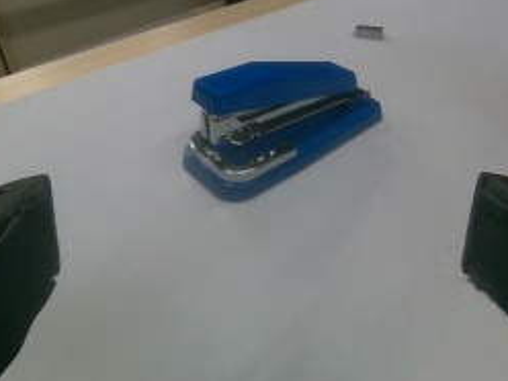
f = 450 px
estimated width of the blue stapler (millimetres) ... 66
the blue stapler tip-to-tip length (millimetres) ... 115
